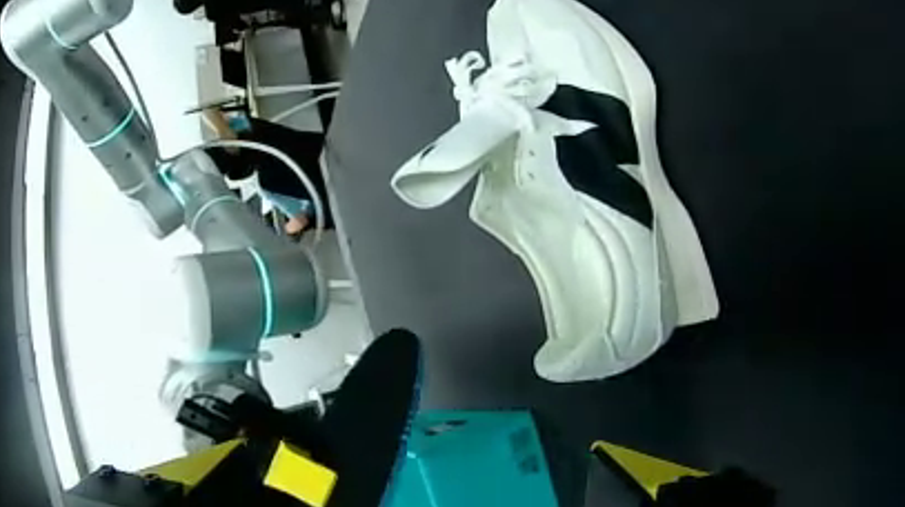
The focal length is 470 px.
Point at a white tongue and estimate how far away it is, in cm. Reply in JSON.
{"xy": [432, 167], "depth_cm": 25.2}
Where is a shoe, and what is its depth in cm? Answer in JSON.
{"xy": [554, 134], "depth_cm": 26.1}
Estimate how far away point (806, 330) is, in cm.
20.0
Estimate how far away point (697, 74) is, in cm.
23.5
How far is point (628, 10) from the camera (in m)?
0.266
